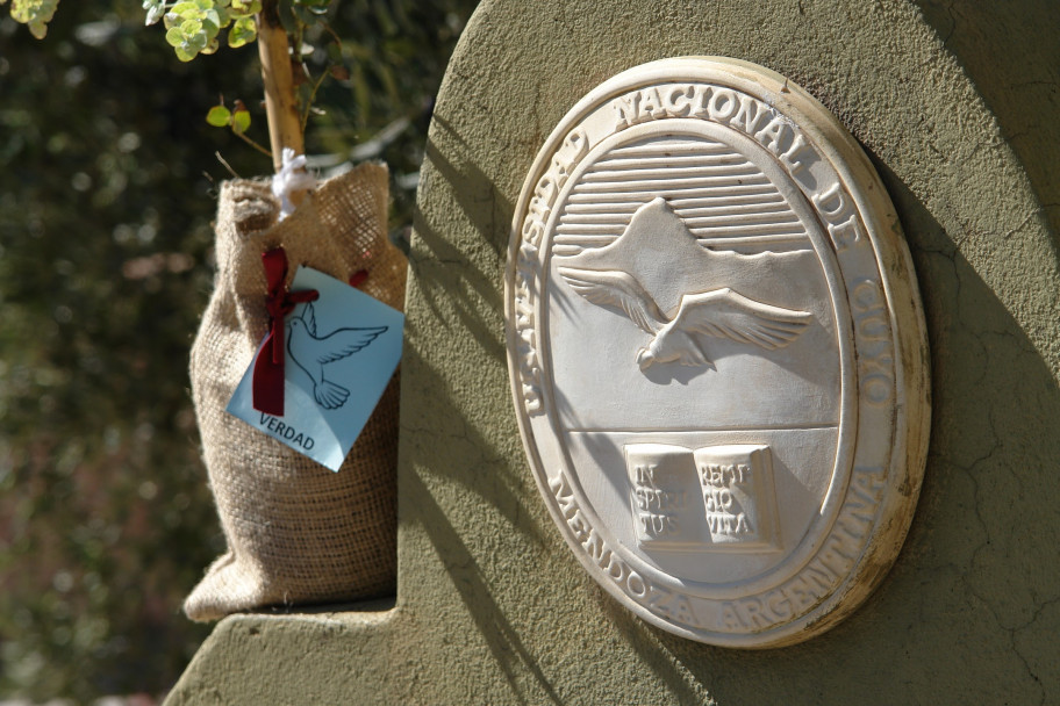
Lengthwise, the burlap sack at pixel (260, 472) comes in at around 27.4 cm.
The estimated length of the white string tie at pixel (291, 180) is 4.3 cm.
Measured from the camera, the burlap sack at pixel (260, 472) is 107.3 cm away.
Physically, the oval emblem plaque at pixel (720, 351) is about 31.2 cm in length.
Weighing the blue paper tag at pixel (329, 369) against the oval emblem plaque at pixel (720, 351) for camera distance, the nearer is the oval emblem plaque.
